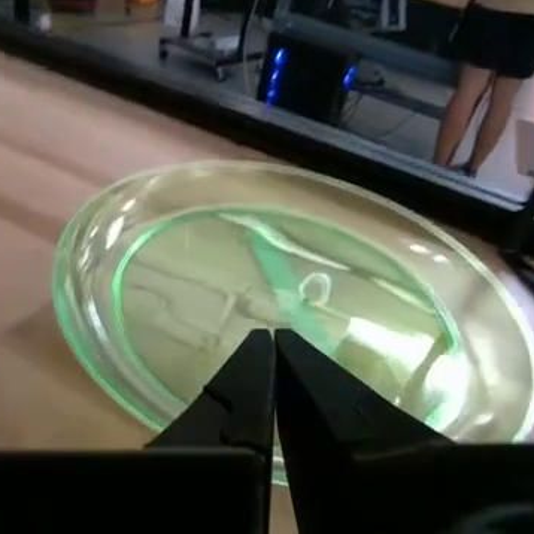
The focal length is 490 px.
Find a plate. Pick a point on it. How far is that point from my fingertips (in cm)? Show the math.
Where the fingertips would meet: pixel (278, 350), depth ~ 10.9 cm
Plate: pixel (217, 249), depth ~ 19.6 cm
Ahead = object depth - fingertip depth = 19.6 - 10.9 = 8.7 cm
Right of the fingertips ~ -1.6 cm
Down from the fingertips ~ -2.5 cm
Total distance = sqrt(ahead**2 + right**2 + down**2) = sqrt(8.7**2 + (-1.6)**2 + (-2.5)**2) = 9.2 cm
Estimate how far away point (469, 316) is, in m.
0.189
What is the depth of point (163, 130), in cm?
28.6
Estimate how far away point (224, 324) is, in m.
0.163
